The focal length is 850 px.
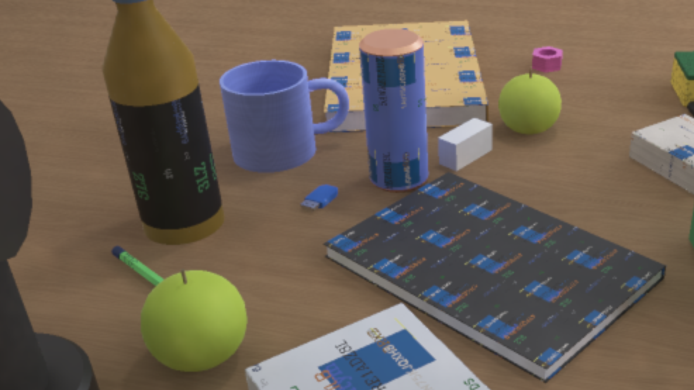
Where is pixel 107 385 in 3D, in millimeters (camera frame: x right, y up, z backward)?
(-156, -125, -575)

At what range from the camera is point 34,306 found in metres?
0.66

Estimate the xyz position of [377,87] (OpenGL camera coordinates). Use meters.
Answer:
(0.026, 0.087, -0.701)

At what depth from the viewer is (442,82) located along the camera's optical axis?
2.925 ft

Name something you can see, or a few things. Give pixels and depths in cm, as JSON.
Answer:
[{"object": "nut", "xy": [546, 59], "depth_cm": 94.2}, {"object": "book", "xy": [497, 272], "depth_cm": 62.0}, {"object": "bottle", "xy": [159, 118], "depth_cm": 65.4}]

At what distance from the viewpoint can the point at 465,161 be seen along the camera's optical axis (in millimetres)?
782

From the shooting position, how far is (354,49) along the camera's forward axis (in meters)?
0.98

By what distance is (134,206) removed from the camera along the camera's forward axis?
2.526 ft

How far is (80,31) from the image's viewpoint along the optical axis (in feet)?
3.83

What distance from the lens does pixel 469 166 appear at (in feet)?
2.57

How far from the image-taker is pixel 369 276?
64.4 centimetres

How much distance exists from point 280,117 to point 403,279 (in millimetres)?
226
